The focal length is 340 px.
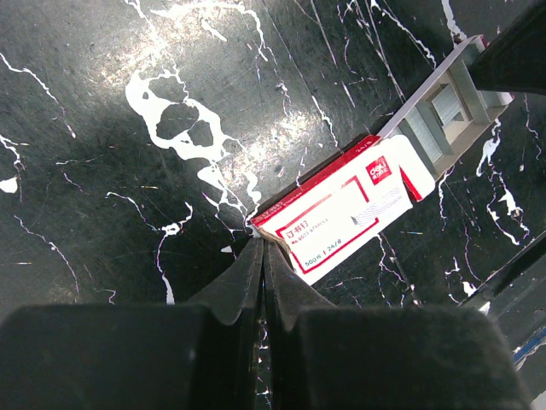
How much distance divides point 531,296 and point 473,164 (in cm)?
12.6

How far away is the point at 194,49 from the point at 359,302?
14.5cm

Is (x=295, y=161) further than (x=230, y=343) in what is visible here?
Yes

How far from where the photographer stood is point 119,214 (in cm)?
13.0

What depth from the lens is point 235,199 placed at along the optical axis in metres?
0.142

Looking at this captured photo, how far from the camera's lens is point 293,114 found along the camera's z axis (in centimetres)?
14.1

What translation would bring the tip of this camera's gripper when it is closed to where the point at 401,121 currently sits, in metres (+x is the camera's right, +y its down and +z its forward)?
(0.064, -0.058, 0.004)

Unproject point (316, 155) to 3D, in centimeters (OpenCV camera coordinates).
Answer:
(2.2, -2.3, 14.9)

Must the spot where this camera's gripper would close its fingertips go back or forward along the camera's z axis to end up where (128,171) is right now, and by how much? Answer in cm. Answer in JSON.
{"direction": "back", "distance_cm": 2.3}

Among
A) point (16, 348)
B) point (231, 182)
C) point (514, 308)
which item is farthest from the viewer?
point (514, 308)

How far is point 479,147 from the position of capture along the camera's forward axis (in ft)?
0.579

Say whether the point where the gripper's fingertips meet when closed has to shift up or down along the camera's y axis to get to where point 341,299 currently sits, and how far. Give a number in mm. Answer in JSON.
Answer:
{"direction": "down", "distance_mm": 30}

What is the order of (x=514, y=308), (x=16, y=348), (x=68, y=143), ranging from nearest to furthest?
(x=16, y=348)
(x=68, y=143)
(x=514, y=308)

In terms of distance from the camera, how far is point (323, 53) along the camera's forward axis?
0.138 meters

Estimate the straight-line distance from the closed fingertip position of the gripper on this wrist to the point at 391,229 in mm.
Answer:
70

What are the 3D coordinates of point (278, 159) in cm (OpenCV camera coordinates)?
(0.5, -2.1, 14.4)

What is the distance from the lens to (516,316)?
0.764 ft

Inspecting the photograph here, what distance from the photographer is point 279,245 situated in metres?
0.143

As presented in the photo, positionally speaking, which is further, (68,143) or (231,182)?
(231,182)

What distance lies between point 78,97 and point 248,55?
0.209 ft

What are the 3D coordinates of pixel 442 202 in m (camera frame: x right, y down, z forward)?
(0.095, -0.003, 0.179)

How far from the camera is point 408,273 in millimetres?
185

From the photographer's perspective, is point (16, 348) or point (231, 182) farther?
point (231, 182)

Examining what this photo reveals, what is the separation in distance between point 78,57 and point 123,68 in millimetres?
14

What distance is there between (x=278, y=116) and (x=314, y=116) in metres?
0.016

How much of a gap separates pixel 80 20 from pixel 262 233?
0.101 m

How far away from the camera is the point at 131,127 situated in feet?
0.403
